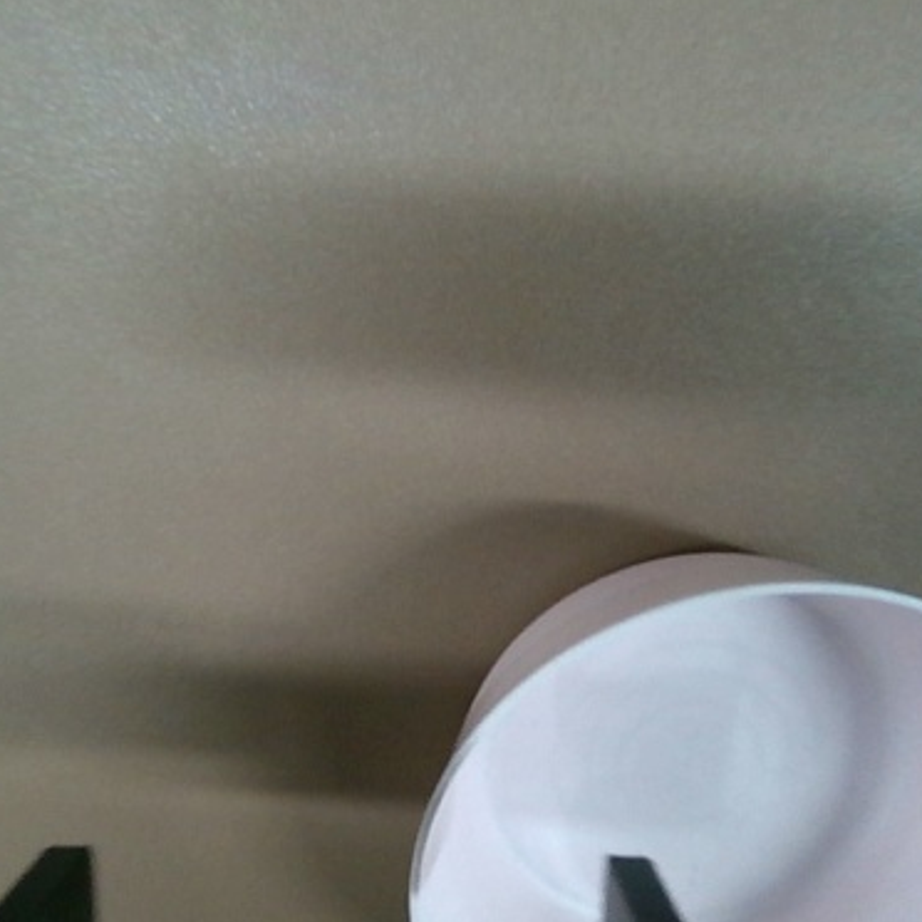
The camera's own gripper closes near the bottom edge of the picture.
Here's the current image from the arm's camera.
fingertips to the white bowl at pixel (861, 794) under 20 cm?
yes
